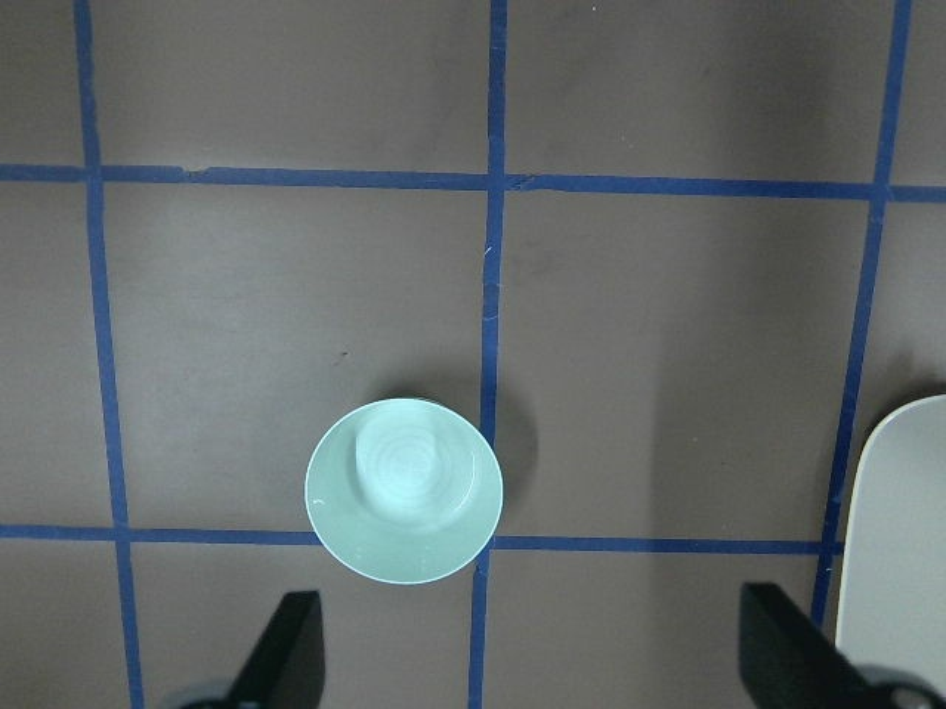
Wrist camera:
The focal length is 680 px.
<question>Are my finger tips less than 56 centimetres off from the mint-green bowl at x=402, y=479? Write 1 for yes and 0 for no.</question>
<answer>1</answer>
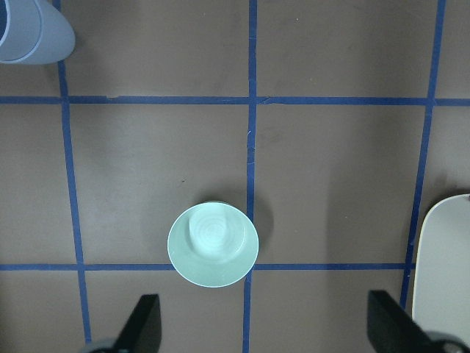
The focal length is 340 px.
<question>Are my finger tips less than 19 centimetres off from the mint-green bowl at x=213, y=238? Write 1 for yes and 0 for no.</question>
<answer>0</answer>
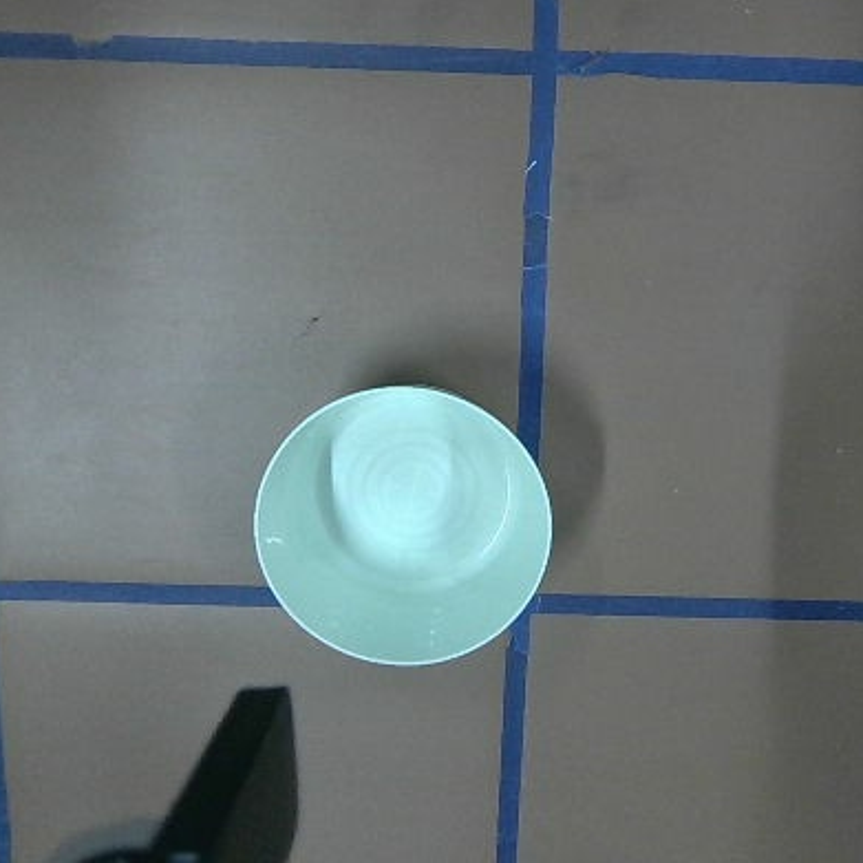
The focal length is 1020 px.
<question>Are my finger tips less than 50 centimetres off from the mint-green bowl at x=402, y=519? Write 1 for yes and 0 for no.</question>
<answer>1</answer>
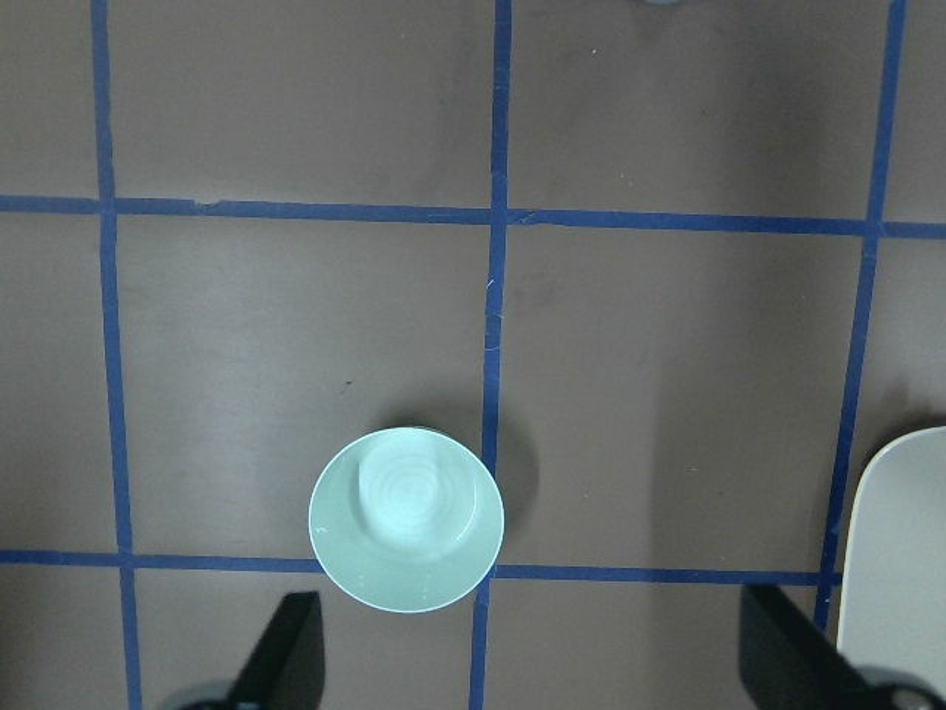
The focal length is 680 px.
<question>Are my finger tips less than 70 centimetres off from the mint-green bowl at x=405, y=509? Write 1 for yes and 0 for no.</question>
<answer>1</answer>
